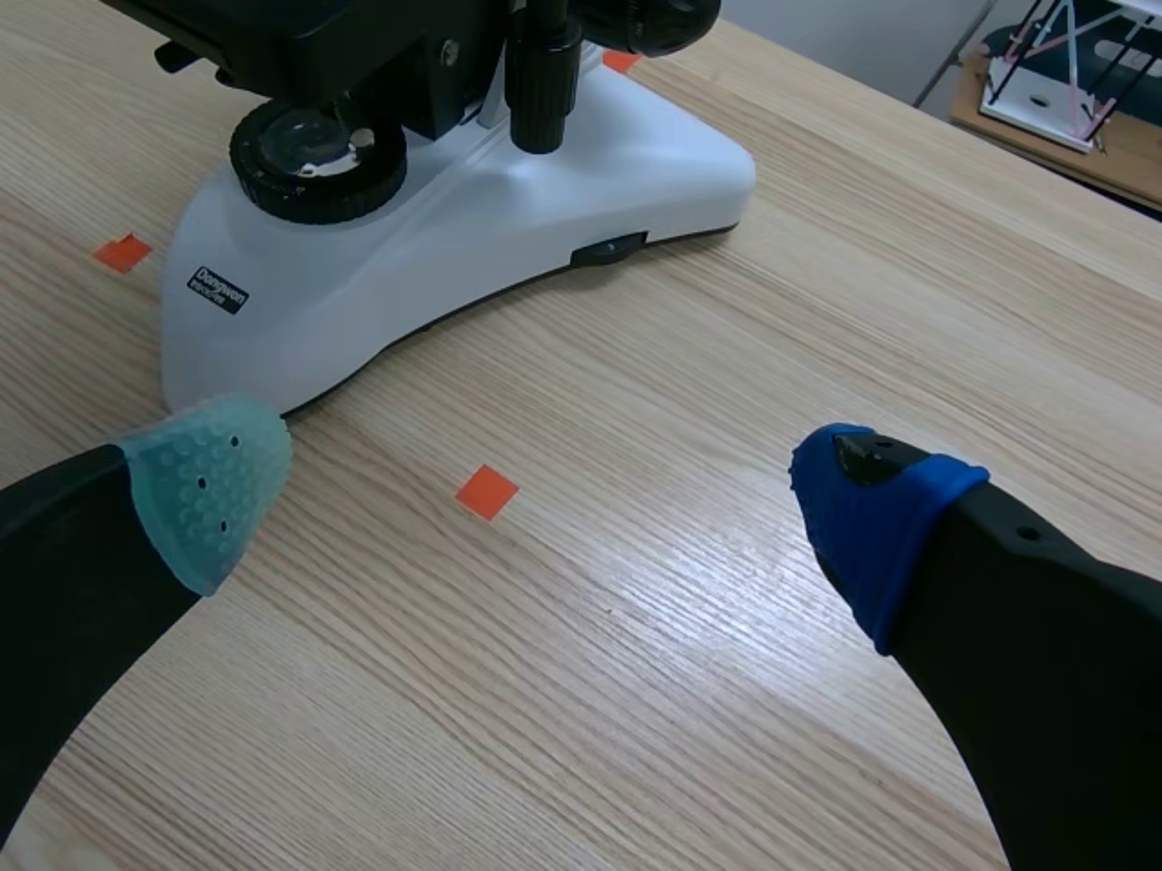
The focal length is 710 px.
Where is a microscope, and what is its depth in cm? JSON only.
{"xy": [445, 153], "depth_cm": 29.0}
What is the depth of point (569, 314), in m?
0.35
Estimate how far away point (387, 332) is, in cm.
30.2
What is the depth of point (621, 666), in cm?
27.3
